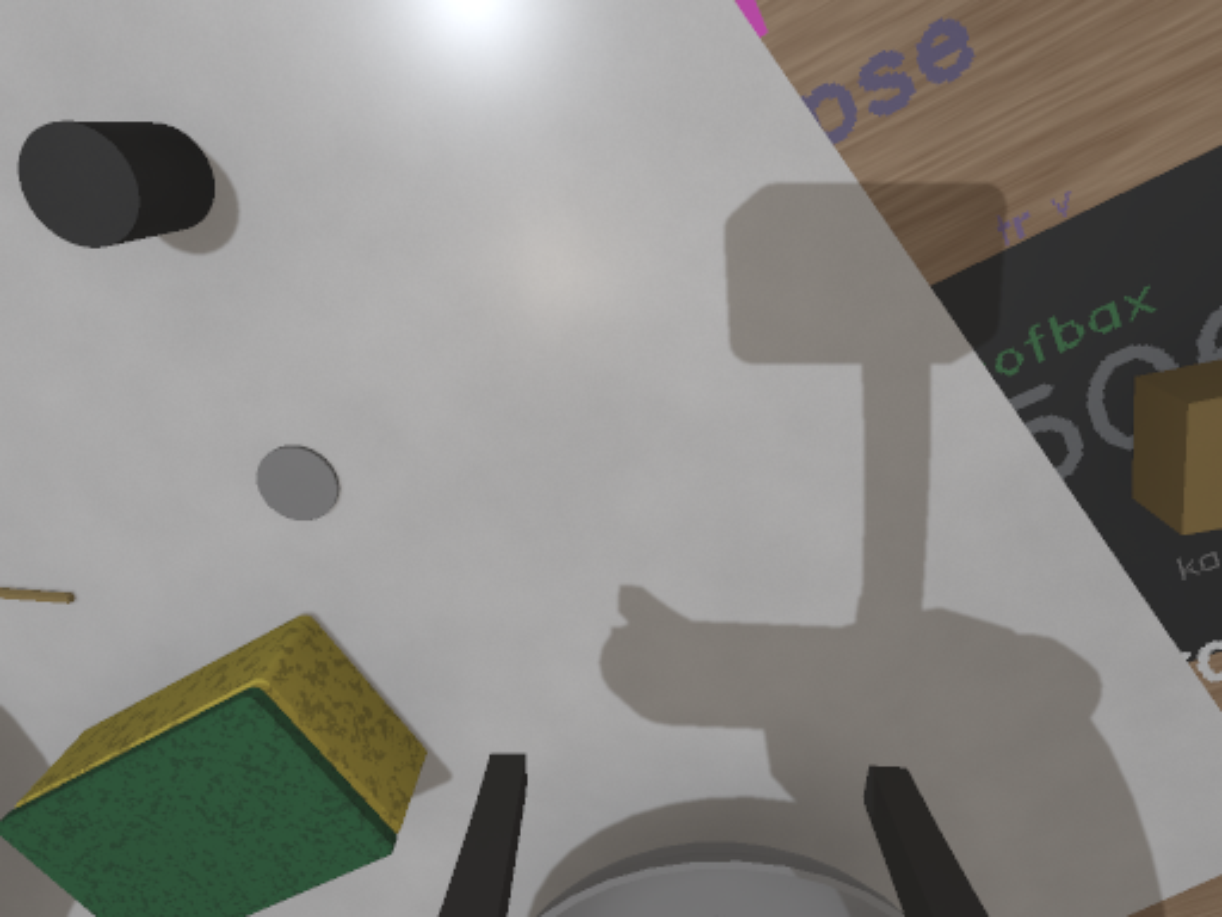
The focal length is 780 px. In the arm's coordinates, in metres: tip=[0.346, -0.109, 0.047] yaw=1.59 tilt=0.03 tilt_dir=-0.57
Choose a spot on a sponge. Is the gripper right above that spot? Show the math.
Sponge: pixel (225, 786)
Where the gripper would land: (676, 532)
Error right in the image ≈ -0.117 m
Error up in the image ≈ -0.060 m
Image right, in the arm's axes = (cos(yaw), sin(yaw)) = (cos(1.59), sin(1.59)) = (-0.019, 1.000)
Image up, in the arm's axes = (-sin(yaw), cos(yaw)) = (-1.000, -0.019)
Move = error right · image right + error up · image up = -0.117 · (-0.019, 1.000) + (-0.060) · (-1.000, -0.019) = (0.062, -0.116) m
Goal = tip + move = (0.346, -0.109) + (0.062, -0.116) = (0.408, -0.225) m
Distance to move = √(0.062² + (-0.116)²) = 0.132 m
Lined up (within 0.02 m)? 0.132 ≥ 0.02, so no
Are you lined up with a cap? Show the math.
Cap: pixel (115, 180)
Where the gripper would land: (676, 532)
Error right in the image ≈ -0.117 m
Error up in the image ≈ 0.090 m
Image right, in the arm's axes = (cos(yaw), sin(yaw)) = (cos(1.59), sin(1.59)) = (-0.019, 1.000)
Image up, in the arm's axes = (-sin(yaw), cos(yaw)) = (-1.000, -0.019)
Move = error right · image right + error up · image up = -0.117 · (-0.019, 1.000) + 0.090 · (-1.000, -0.019) = (-0.088, -0.119) m
Goal = tip + move = (0.346, -0.109) + (-0.088, -0.119) = (0.258, -0.228) m
Distance to move = √((-0.088)² + (-0.119)²) = 0.148 m
Lined up (within 0.02 m)? 0.148 ≥ 0.02, so no
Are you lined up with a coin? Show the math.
Coin: pixel (297, 483)
Where the gripper would land: (676, 532)
Error right in the image ≈ -0.104 m
Error up in the image ≈ 0.011 m
Image right, in the arm's axes = (cos(yaw), sin(yaw)) = (cos(1.59), sin(1.59)) = (-0.019, 1.000)
Image up, in the arm's axes = (-sin(yaw), cos(yaw)) = (-1.000, -0.019)
Move = error right · image right + error up · image up = -0.104 · (-0.019, 1.000) + 0.011 · (-1.000, -0.019) = (-0.009, -0.104) m
Goal = tip + move = (0.346, -0.109) + (-0.009, -0.104) = (0.337, -0.213) m
Distance to move = √((-0.009)² + (-0.104)²) = 0.104 m
Lined up (within 0.02 m)? 0.104 ≥ 0.02, so no
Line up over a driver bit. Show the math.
Driver bit: pixel (36, 595)
Where the gripper would land: (676, 532)
Error right in the image ≈ -0.186 m
Error up in the image ≈ -0.027 m
Image right, in the arm's axes = (cos(yaw), sin(yaw)) = (cos(1.59), sin(1.59)) = (-0.019, 1.000)
Image up, in the arm's axes = (-sin(yaw), cos(yaw)) = (-1.000, -0.019)
Move = error right · image right + error up · image up = -0.186 · (-0.019, 1.000) + (-0.027) · (-1.000, -0.019) = (0.031, -0.185) m
Goal = tip + move = (0.346, -0.109) + (0.031, -0.185) = (0.377, -0.294) m
Distance to move = √(0.031² + (-0.185)²) = 0.188 m
Lined up to begin with (within 0.02 m)? 0.188 ≥ 0.02, so no
